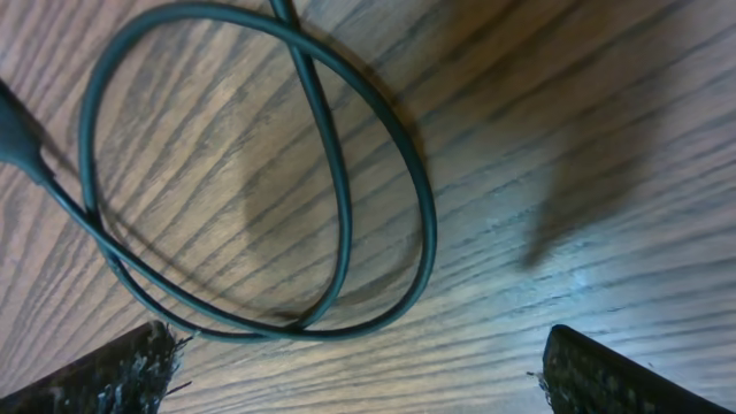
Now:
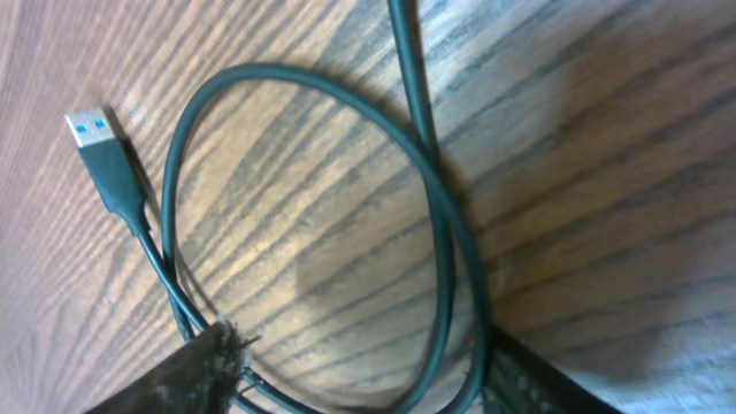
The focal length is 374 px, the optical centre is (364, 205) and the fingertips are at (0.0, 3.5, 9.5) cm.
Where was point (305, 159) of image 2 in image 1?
[192, 82]
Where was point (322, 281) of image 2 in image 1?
[230, 198]
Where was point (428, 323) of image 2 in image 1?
[333, 218]
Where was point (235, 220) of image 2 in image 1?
[134, 153]
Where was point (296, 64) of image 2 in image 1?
out of view
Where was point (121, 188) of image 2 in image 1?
[6, 134]
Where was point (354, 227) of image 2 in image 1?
[250, 142]
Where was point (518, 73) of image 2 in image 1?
out of view
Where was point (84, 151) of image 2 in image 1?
out of view
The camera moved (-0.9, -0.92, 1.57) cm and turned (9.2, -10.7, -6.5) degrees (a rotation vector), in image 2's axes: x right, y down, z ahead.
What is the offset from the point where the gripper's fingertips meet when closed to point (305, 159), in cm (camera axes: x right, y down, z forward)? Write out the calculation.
Same point in image 1: (192, 82)
Lens distortion: small
With the camera's turn undone = (192, 82) rotated by (-9.2, 10.7, 6.5) degrees = (286, 138)
Shift in y = 138 - 159 = -21 px
Pixels from centre = 138 - 205 = -67 px
Depth = (focal length * move down - pixels from centre * move ahead) / shift = (374 * (-0.92) - (-67) * 1.57) / (-21) = (-344.08 - (-105.19)) / (-21) = -238.89 / (-21) = 11.4 cm
Right of the camera = (x - centre x) * depth / focal length = (305 - 364) * 11.4 / 374 = -1.8 cm
Down from the camera = (y - centre y) * depth / focal length = (159 - 205) * 11.4 / 374 = -1.4 cm
From the fingertips = (right, down, depth) - fingertips = (-1.8, -1.4, 11.4) - (0.0, 3.5, 9.5) = (-1.8, -4.9, 1.9) cm
Would the fingertips close on that exact spot? no
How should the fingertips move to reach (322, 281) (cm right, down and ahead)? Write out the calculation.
Same point in image 1: (230, 198)
Lens distortion: small
With the camera's turn undone = (230, 198) rotated by (-9.2, 10.7, 6.5) degrees = (302, 247)
Shift in y = 247 - 281 = -34 px
Pixels from centre = 247 - 205 = 42 px
Depth = (focal length * move down - pixels from centre * move ahead) / shift = (374 * (-0.92) - 42 * 1.57) / (-34) = (-344.08 - 65.94) / (-34) = -410.02 / (-34) = 12.1 cm
Right of the camera = (x - centre x) * depth / focal length = (322 - 364) * 12.1 / 374 = -1.4 cm
Down from the camera = (y - centre y) * depth / focal length = (281 - 205) * 12.1 / 374 = 2.5 cm
From the fingertips = (right, down, depth) - fingertips = (-1.4, 2.5, 12.1) - (0.0, 3.5, 9.5) = (-1.4, -1.0, 2.6) cm
Would the fingertips close on that exact spot? no
